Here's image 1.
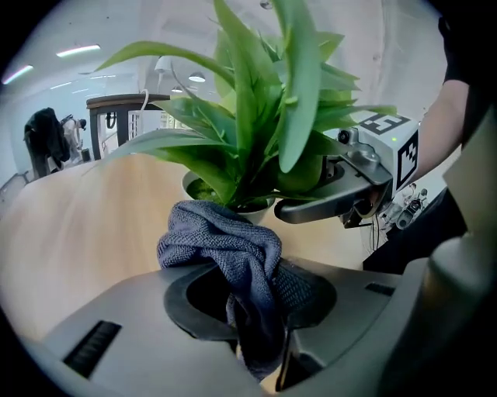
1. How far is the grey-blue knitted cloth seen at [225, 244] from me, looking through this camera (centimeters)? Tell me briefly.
I'd estimate 7.2 cm.
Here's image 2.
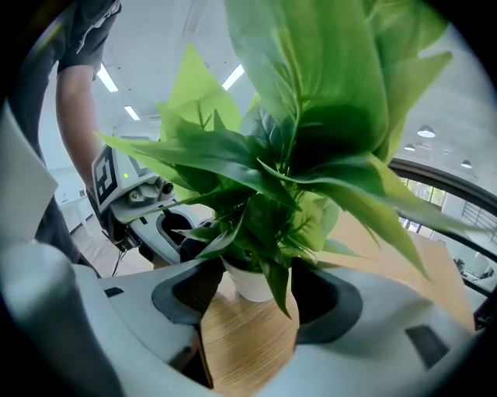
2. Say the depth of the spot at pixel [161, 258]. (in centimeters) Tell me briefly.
About 9.5 cm from the camera.
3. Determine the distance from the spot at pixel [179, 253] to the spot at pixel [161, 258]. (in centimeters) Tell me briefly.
Best guess: 2.0 cm.
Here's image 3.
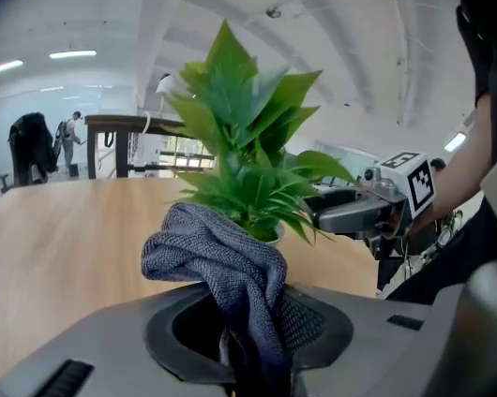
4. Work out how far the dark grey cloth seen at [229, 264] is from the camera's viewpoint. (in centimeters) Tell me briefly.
It's 8.0 cm away.
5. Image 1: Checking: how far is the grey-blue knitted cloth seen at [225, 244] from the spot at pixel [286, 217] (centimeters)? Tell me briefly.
~5.9 cm
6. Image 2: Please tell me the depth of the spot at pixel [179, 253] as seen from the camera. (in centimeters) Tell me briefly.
The spot at pixel [179, 253] sits about 11.1 cm away.
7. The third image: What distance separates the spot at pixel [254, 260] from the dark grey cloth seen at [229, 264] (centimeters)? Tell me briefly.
Looks like 1.8 cm.
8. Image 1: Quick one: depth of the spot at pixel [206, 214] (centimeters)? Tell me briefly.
Its depth is about 8.0 cm.
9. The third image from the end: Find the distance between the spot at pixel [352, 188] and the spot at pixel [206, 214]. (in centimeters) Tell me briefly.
It comes to 12.4 cm.
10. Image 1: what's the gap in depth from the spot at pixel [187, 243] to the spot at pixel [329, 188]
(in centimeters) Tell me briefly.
2.6 cm behind.
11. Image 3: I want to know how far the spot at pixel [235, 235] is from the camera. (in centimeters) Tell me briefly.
Depth: 9.3 cm.
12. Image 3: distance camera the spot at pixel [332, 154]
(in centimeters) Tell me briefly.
The spot at pixel [332, 154] sits about 524.9 cm away.
